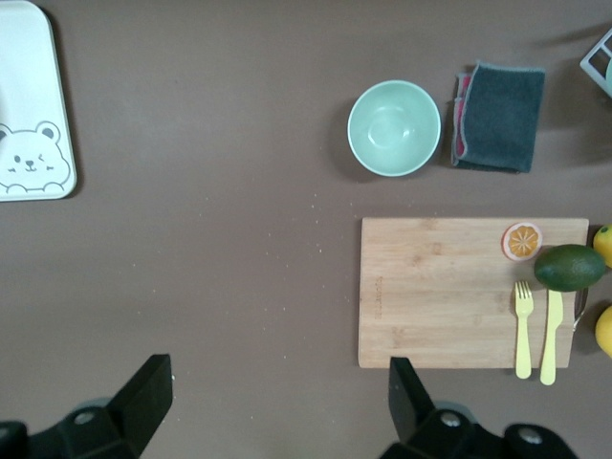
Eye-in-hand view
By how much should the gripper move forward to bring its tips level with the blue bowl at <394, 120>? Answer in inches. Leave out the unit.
14.5

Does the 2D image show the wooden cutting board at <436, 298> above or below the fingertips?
above

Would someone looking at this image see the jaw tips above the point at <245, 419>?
yes

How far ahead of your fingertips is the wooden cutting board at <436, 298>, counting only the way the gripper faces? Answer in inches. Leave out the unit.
15.3

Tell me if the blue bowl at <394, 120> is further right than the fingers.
yes

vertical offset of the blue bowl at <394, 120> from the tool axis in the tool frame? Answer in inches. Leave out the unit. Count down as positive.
-6.8

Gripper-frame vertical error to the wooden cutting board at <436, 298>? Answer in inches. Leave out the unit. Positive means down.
3.5

